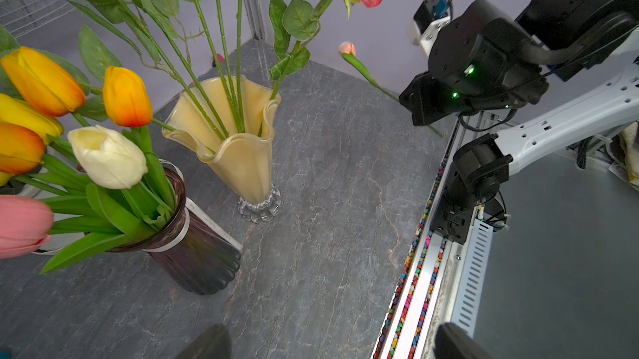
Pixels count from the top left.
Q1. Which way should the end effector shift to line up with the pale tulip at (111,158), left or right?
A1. left

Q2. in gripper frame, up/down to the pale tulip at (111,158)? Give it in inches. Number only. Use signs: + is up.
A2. +1.7

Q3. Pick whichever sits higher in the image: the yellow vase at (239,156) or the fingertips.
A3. the yellow vase at (239,156)

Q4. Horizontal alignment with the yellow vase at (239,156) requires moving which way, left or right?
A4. left

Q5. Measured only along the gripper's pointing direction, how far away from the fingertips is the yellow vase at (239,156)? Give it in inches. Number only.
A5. 9.3

